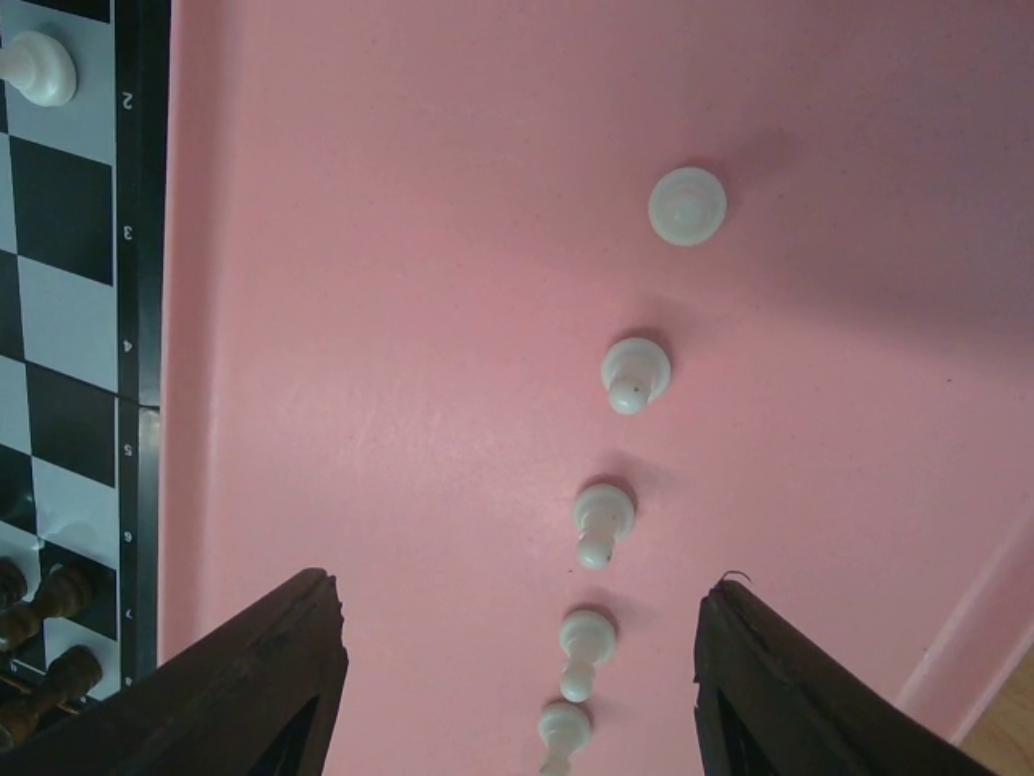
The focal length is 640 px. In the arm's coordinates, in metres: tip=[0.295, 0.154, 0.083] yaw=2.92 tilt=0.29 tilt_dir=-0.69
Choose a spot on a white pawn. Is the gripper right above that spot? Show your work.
White pawn: at (587, 631)
Where the gripper would land: (598, 438)
Offset right in the image ~ -0.001 m
Offset up in the image ~ -0.056 m
Image right, in the arm's axes = (cos(yaw), sin(yaw)) = (cos(2.92), sin(2.92)) = (-0.976, 0.220)
Image up, in the arm's axes = (-sin(yaw), cos(yaw)) = (-0.220, -0.976)
Move = offset right * image right + offset up * image up = -0.001 * (-0.976, 0.220) + (-0.056) * (-0.220, -0.976) = (0.013, 0.054) m
Goal = tip + move = (0.295, 0.154) + (0.013, 0.054) = (0.308, 0.208) m
Length of the move = sqrt(0.013**2 + 0.054**2) = 0.056 m
Lined up (within 0.02 m)? 0.056 >= 0.02, so no
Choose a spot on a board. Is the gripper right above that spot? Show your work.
Board: at (84, 160)
Where the gripper would land: (598, 438)
Offset right in the image ~ -0.129 m
Offset up in the image ~ 0.067 m
Image right, in the arm's axes = (cos(yaw), sin(yaw)) = (cos(2.92), sin(2.92)) = (-0.976, 0.220)
Image up, in the arm's axes = (-sin(yaw), cos(yaw)) = (-0.220, -0.976)
Move = offset right * image right + offset up * image up = -0.129 * (-0.976, 0.220) + 0.067 * (-0.220, -0.976) = (0.111, -0.094) m
Goal = tip + move = (0.295, 0.154) + (0.111, -0.094) = (0.406, 0.060) m
Length of the move = sqrt(0.111**2 + (-0.094)**2) = 0.145 m
Lined up (within 0.02 m)? 0.145 >= 0.02, so no
